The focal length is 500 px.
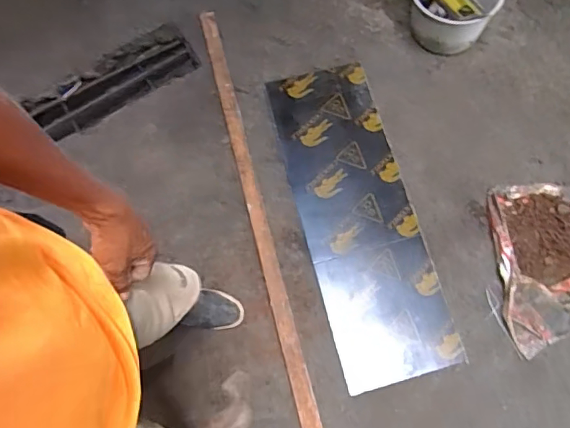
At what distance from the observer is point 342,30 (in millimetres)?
1600

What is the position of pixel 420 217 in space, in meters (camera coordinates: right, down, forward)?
(0.391, 0.010, 1.405)

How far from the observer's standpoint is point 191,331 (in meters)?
1.35

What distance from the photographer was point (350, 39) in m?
1.59

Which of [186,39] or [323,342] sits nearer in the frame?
[323,342]

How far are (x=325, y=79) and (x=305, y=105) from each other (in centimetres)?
10.9

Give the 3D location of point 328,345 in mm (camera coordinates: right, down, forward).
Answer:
(116, 347, 1313)

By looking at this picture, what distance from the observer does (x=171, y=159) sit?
1503mm

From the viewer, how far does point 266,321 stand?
132.0 centimetres

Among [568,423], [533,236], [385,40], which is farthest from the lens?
[385,40]

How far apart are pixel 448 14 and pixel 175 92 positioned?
877 mm

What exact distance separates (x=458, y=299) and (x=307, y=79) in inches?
31.74

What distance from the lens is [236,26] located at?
5.408ft

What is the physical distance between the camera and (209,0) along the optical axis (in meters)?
1.69

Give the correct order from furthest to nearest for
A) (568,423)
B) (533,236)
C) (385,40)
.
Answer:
1. (385,40)
2. (533,236)
3. (568,423)

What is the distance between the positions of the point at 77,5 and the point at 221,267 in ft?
3.31

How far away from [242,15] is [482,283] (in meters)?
1.15

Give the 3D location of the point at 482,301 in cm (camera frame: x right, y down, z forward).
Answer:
(53.1, 23.5, 130.3)

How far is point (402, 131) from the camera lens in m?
1.49

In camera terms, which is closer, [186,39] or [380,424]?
[380,424]

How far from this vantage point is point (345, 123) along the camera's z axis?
151.9 cm

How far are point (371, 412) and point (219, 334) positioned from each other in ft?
1.45

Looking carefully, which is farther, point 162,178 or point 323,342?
point 162,178
